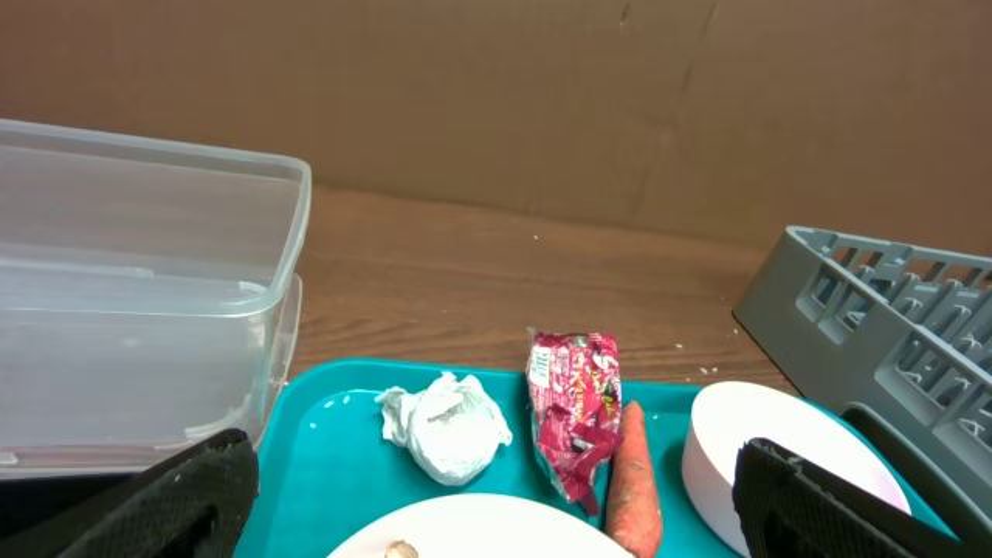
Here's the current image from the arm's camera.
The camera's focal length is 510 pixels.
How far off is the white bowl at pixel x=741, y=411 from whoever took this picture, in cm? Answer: around 33.8 cm
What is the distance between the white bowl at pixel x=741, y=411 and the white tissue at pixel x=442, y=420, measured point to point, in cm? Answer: around 20.4 cm
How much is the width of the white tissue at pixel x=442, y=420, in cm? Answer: around 5.6 cm
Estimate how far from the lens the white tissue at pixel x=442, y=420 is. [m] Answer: around 0.282 m
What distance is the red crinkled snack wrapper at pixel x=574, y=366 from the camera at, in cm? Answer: around 34.6 cm
